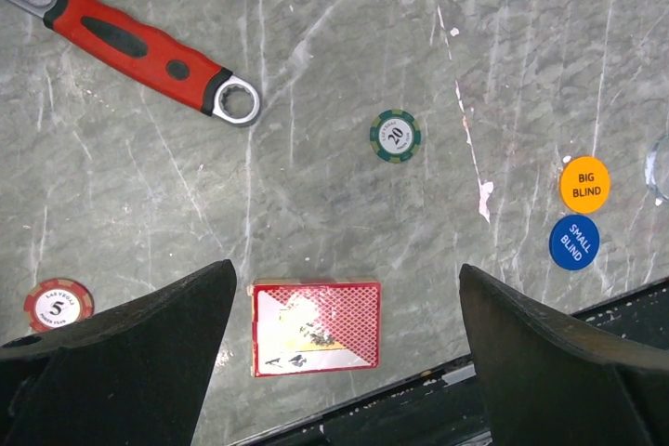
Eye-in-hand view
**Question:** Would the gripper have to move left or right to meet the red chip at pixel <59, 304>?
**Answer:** left

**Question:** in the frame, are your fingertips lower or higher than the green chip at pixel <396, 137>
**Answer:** lower

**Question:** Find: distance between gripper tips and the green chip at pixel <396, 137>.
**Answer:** 7.1 in

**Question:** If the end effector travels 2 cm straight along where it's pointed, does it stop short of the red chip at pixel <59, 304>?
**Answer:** yes

